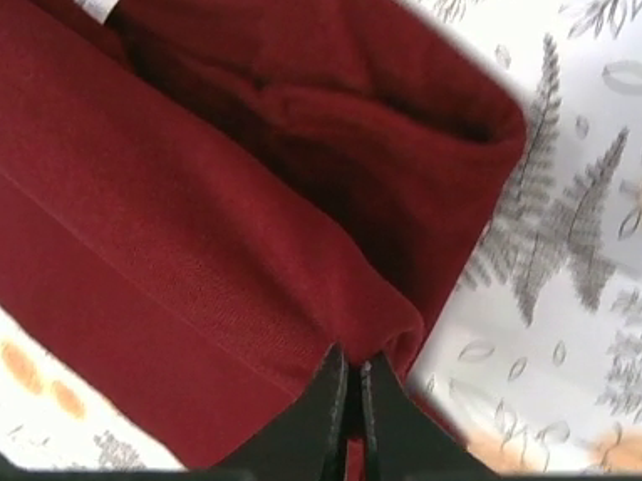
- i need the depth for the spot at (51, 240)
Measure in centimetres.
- I'd estimate 28.1 centimetres.
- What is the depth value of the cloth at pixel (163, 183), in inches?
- Depth: 6.7 inches.
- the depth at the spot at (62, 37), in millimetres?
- The camera is 193 millimetres from the spot at (62, 37).
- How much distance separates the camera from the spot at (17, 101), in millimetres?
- Maybe 194 millimetres.
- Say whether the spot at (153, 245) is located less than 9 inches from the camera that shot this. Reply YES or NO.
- YES
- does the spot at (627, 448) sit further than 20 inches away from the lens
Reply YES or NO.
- NO
